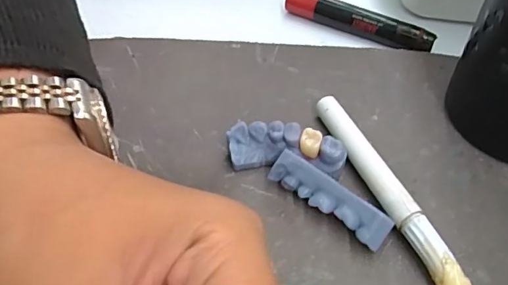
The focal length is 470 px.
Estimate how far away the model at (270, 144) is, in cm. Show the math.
Edges: (227, 142), (347, 154)
Physical span ≈ 5.1 cm
Span in pixels = √((347 - 227)² + (154 - 142)²) = 121 px
Depth = focal length · physical span / span in pixels = 470 · 5.1 / 121 = 19.8 cm
